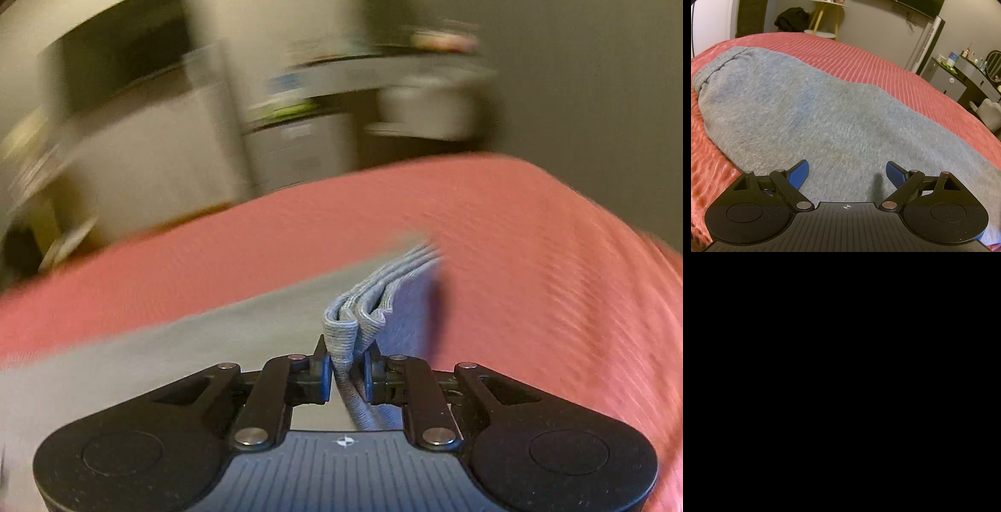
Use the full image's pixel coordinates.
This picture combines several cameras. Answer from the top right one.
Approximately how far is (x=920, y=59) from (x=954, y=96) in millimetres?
520

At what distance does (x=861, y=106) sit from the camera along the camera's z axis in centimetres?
21.2

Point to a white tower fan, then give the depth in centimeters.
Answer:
[926,42], 112.7 centimeters

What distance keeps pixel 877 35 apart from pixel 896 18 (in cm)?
32.3

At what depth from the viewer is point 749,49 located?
0.198 meters

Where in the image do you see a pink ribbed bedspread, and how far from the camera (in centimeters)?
[865, 57], 50.3 centimeters

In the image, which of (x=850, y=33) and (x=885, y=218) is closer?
(x=885, y=218)

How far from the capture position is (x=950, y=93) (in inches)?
46.67

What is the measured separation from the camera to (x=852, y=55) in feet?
1.596

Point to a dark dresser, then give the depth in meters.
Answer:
(962, 77), 1.098 meters

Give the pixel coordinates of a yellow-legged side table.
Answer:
(824, 17)

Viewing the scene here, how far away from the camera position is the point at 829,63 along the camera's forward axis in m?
0.387

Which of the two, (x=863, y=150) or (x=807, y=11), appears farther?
(x=807, y=11)

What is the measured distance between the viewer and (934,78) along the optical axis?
3.805 ft

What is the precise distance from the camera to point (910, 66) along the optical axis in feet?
4.976

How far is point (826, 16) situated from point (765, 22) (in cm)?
98.4

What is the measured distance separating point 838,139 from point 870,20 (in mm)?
1731

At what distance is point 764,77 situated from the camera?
0.180 metres

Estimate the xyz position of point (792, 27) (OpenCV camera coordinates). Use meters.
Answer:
(-0.586, -1.089, 1.226)

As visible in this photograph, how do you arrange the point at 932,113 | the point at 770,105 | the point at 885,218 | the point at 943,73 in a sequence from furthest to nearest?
1. the point at 943,73
2. the point at 932,113
3. the point at 770,105
4. the point at 885,218

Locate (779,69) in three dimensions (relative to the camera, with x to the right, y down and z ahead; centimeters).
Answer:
(-10.8, -9.5, 20.2)
